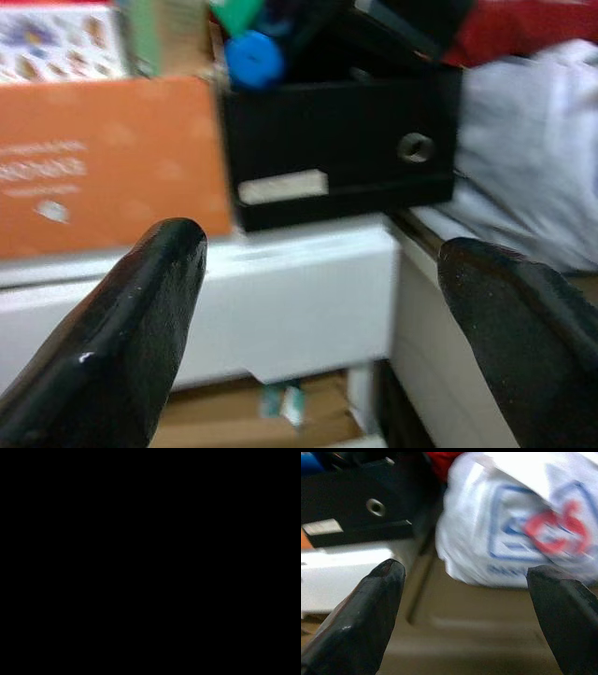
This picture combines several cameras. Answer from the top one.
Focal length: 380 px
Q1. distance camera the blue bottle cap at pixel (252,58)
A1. 26.7 cm

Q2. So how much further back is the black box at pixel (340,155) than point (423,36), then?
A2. 4.6 cm

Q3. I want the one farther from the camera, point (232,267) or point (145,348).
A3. point (232,267)

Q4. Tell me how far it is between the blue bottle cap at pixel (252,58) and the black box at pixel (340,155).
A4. 10.1 cm

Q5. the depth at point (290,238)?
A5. 35.3 cm

